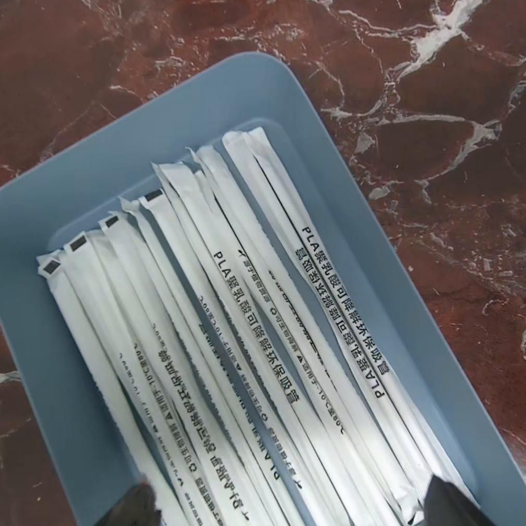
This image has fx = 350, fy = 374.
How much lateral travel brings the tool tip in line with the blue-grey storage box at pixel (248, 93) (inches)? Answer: 1.0 inches left
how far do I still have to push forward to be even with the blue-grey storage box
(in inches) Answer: around 6.7 inches
